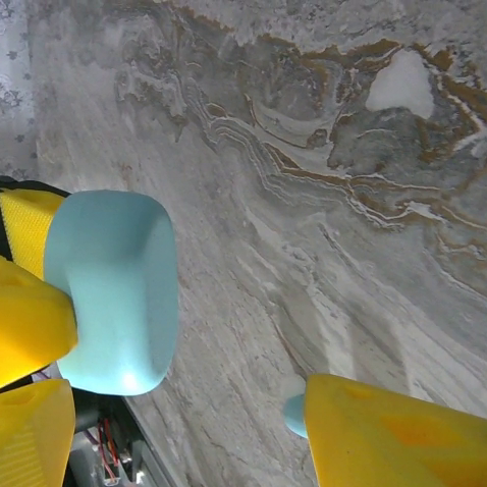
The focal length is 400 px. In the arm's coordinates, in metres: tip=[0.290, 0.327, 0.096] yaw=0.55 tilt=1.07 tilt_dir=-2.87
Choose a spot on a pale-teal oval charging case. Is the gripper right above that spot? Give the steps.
Pale-teal oval charging case: at (109, 257)
Spot straight below the gripper: (395, 324)
Error right in the image ≈ -0.014 m
Error up in the image ≈ 0.032 m
Image right, in the arm's axes = (cos(yaw), sin(yaw)) = (cos(0.55), sin(0.55)) = (0.853, 0.523)
Image up, in the arm's axes = (-sin(yaw), cos(yaw)) = (-0.523, 0.853)
Move = error right × image right + error up × image up = -0.014 × (0.853, 0.523) + 0.032 × (-0.523, 0.853) = (-0.029, 0.020) m
New position = tip + move = (0.290, 0.327) + (-0.029, 0.020) = (0.261, 0.347) m
Distance to move = √((-0.029)² + 0.020²) = 0.035 m
Lined up (within 0.02 m)? 0.035 ≥ 0.02, so no
